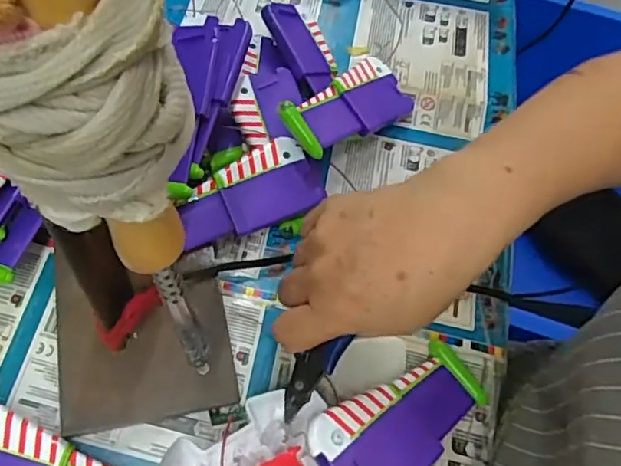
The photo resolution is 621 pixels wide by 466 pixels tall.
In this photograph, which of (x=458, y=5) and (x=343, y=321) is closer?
(x=343, y=321)

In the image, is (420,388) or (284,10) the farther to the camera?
(284,10)

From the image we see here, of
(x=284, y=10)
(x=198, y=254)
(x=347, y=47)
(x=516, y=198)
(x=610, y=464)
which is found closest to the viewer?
(x=610, y=464)

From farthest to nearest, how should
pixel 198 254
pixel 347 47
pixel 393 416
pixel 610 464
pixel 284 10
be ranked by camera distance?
pixel 347 47, pixel 284 10, pixel 198 254, pixel 393 416, pixel 610 464

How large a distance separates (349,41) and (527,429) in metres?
0.313

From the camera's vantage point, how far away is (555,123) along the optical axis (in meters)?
0.306

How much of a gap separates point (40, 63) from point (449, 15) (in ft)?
1.465

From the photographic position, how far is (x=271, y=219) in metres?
0.364

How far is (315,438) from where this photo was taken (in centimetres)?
29.3

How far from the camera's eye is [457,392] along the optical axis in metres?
0.353

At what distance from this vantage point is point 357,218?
29.2cm

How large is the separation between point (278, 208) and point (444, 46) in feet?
0.702

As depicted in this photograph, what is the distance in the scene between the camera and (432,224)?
0.276 metres

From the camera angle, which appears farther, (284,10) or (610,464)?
(284,10)

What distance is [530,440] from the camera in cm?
30.7

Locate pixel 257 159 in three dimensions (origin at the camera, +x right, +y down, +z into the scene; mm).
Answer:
(-36, -50, 370)

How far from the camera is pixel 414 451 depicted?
1.029 feet

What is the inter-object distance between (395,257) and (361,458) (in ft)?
0.337

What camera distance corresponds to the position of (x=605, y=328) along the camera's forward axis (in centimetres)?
27.0

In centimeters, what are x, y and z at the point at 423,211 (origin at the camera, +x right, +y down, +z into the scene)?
(5.3, -1.1, 27.7)

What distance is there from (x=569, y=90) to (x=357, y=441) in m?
0.219

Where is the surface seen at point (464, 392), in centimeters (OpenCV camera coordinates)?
(8.9, 9.3, 35.4)
